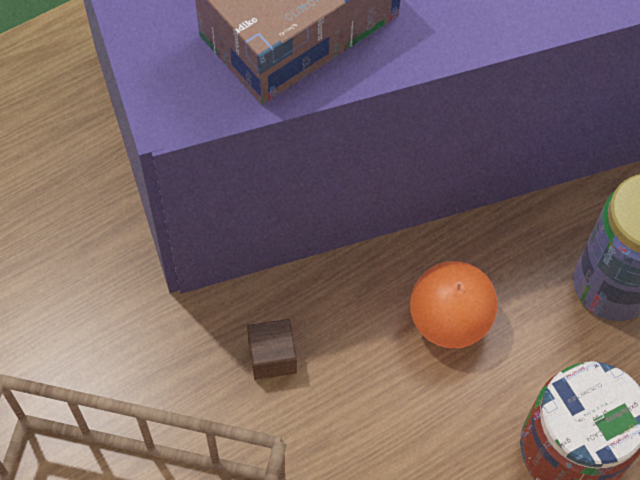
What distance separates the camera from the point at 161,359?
107.6cm

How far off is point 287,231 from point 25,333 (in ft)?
0.789

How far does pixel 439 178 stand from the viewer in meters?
1.067

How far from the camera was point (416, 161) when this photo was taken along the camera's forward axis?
1026 mm

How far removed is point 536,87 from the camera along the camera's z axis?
981 millimetres

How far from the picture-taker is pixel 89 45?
121.5 cm

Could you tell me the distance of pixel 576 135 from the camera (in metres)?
1.079

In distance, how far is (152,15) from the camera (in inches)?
37.08

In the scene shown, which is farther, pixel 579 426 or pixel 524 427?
pixel 524 427

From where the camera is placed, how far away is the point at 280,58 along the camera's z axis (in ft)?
2.870

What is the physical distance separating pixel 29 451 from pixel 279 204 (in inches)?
11.31

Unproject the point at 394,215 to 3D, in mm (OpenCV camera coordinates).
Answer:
(64, -21, 1102)

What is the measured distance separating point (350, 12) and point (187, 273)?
29.1cm

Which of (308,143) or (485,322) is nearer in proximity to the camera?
(308,143)

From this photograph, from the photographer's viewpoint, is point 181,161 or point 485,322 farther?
point 485,322

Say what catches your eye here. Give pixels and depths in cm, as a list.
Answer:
- cube (272, 349): 104.3 cm

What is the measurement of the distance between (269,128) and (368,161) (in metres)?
0.120

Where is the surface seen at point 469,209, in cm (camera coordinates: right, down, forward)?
(13.4, -2.7, 114.2)
